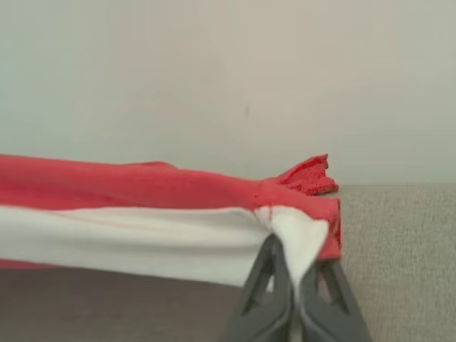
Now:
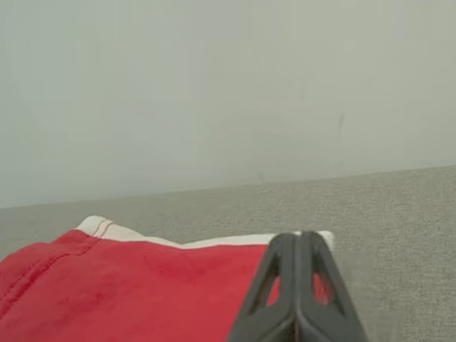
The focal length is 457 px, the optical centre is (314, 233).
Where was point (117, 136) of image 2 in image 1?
out of view
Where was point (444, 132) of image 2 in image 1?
[355, 139]
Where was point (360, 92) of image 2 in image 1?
[260, 88]
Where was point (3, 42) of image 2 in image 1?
out of view
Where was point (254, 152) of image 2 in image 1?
[148, 149]
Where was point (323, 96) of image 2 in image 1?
[220, 90]
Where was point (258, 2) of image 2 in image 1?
out of view
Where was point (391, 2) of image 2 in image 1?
out of view
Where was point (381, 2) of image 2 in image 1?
out of view
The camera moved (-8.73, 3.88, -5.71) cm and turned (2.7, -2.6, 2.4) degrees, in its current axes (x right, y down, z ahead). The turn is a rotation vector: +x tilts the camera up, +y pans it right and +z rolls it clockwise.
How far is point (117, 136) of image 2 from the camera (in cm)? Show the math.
Same point in image 1: out of view, so can't triangulate
Estimated depth ≈ 59.5 cm
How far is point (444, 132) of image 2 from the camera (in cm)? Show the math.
Same point in image 1: (355, 139)
Lens distortion: small
Without the rotation = (355, 139) rotated by (-2.7, 2.6, -2.4) degrees = (372, 159)
Parallax in x = 372 − 444 = -72 px
Pixels from centre = 372 − 314 = 58 px
Depth = (focal length × move right − pixels from centre × move ahead) / parallax = (457 × (-8.73) − 58 × (-5.71)) / (-72) = (-3989.61 − (-331.18)) / (-72) = -3658.43 / (-72) = 50.8 cm
